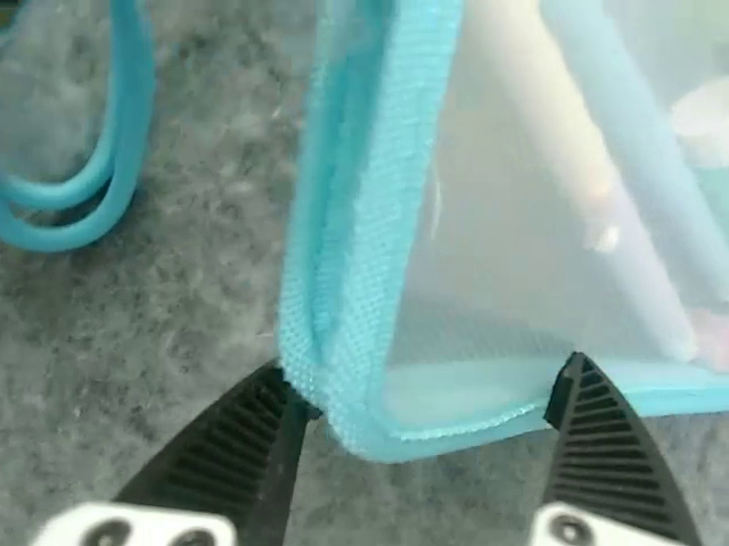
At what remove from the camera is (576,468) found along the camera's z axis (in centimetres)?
9.2

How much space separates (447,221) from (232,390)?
0.071 meters

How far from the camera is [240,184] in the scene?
141 millimetres

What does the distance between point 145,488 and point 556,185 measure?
0.417 ft

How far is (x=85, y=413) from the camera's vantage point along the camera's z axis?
5.19 inches

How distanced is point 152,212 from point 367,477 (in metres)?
0.096

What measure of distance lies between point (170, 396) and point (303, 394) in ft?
0.159

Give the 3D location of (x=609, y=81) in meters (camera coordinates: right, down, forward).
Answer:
(0.070, -0.057, 0.154)

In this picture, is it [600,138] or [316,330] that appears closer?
[316,330]

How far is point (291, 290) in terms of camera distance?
0.112 meters

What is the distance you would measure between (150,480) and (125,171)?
80 millimetres

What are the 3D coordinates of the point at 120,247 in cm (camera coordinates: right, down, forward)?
(-6.6, -0.7, 13.4)

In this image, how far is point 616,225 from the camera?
0.156 meters

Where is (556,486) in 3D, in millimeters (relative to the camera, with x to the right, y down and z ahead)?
(31, 36, 88)

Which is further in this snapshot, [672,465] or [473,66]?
[672,465]

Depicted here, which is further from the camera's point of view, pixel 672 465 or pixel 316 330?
pixel 672 465

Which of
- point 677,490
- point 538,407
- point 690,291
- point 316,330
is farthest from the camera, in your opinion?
point 690,291

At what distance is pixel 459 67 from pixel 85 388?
13.1cm

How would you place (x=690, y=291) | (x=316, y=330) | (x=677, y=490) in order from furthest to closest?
(x=690, y=291)
(x=316, y=330)
(x=677, y=490)

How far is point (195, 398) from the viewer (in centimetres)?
13.8

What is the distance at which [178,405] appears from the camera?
0.137 m

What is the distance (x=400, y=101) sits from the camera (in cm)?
9.8

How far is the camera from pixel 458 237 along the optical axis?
142mm
